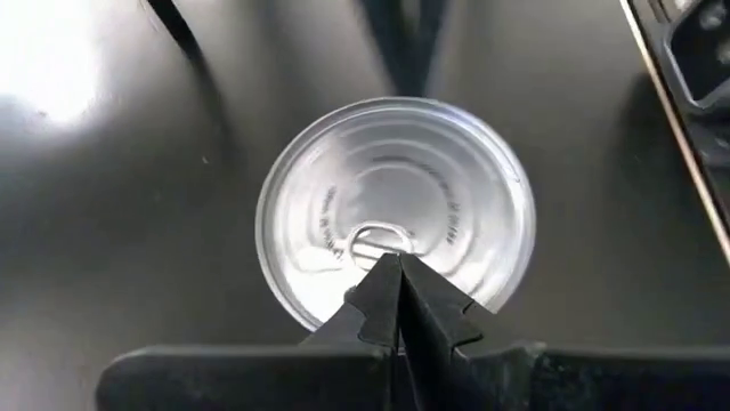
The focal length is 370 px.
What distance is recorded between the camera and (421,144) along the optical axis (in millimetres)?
134

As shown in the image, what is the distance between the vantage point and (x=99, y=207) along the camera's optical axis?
0.514ft

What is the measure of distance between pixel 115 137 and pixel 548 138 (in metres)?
0.19

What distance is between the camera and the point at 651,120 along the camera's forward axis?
14.0 centimetres

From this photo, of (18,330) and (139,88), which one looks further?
(139,88)

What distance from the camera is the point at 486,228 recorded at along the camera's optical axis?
12.7 cm

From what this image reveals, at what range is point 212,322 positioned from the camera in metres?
0.13

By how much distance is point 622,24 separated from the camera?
6.23 inches

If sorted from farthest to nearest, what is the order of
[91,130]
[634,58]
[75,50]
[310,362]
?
[75,50], [91,130], [634,58], [310,362]

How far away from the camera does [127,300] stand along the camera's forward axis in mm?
139

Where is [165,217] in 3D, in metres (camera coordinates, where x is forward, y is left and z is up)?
(0.151, 0.082, -0.003)

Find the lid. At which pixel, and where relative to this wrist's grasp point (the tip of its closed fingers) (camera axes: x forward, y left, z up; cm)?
[394,188], offset (2.5, 0.0, 2.6)

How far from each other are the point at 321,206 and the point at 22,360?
0.12 m

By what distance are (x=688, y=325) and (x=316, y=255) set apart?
4.75 inches

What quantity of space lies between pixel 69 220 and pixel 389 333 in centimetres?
16.2

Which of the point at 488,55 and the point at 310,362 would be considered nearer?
the point at 310,362

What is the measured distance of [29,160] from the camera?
17.1 cm

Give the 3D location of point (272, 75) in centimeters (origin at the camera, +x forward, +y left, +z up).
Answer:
(17.2, 4.4, 6.2)
